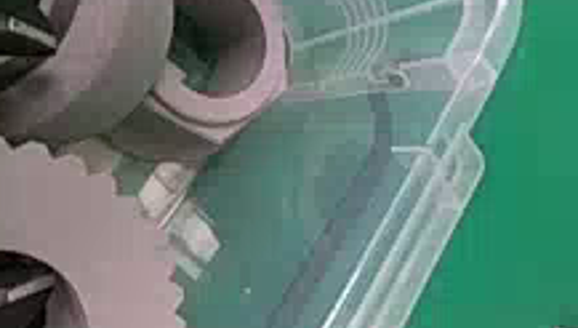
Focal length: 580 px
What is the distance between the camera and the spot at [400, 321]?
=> 17.5 cm
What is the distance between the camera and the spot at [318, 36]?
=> 28.4 cm
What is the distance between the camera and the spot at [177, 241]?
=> 25.3 cm
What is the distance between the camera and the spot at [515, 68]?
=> 44.0 cm
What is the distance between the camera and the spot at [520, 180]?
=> 43.7 cm
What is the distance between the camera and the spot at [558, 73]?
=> 47.2 cm
